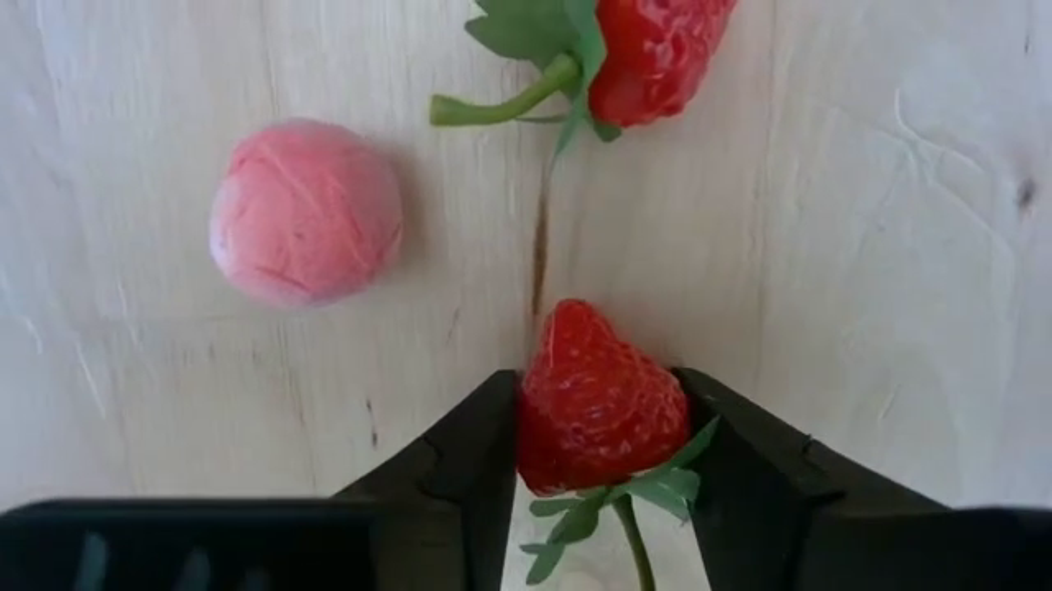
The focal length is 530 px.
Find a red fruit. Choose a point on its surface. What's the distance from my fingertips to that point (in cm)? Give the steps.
Where the fingertips would meet: at (580, 393), depth ≈ 11.0 cm
Red fruit: at (604, 421), depth ≈ 7.5 cm
Forward = object depth - fingertip depth = 7.5 - 11.0 = -3.5 cm
Right of the fingertips ≈ 0.0 cm
Down from the fingertips ≈ -0.2 cm
Total distance = √(forward² + right² + down²) = √((-3.5)² + 0.0² + (-0.2)²) = 3.5 cm
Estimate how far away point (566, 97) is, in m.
0.079
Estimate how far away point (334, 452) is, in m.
0.100
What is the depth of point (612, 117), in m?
0.076
